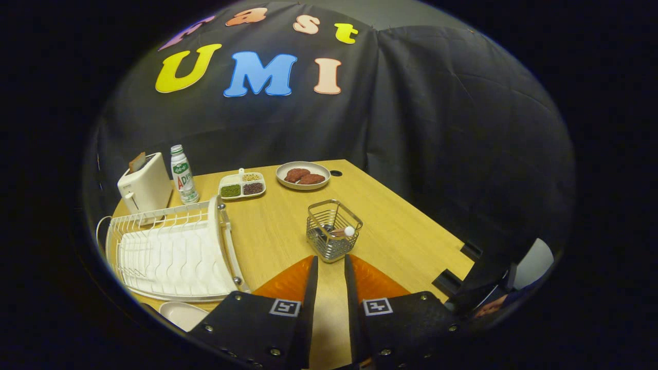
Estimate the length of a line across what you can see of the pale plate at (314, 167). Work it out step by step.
Physical size ≈ 20.0 cm
Edges: (276, 176), (330, 176)
Apparent size = 330 - 276 = 54 px
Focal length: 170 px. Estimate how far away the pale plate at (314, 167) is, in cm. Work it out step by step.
Distance = focal length · physical size / apparent size = 170 · 20.0 / 54 = 63.0 cm
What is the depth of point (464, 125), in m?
0.542
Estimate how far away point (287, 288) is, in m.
0.088
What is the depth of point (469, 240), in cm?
31.8
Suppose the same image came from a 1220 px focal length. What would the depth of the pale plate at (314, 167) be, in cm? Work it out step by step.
Distance = focal length · physical size / apparent size = 1220 · 20.0 / 54 = 451.9 cm
